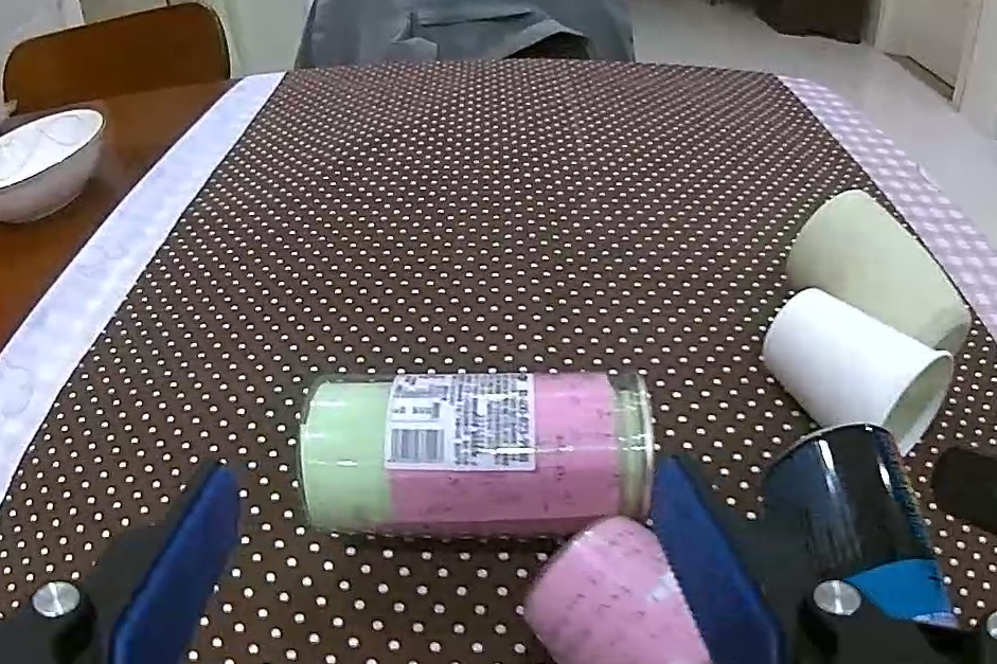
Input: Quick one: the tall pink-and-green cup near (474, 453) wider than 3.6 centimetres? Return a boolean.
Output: true
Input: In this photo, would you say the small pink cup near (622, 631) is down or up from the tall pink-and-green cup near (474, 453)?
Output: down
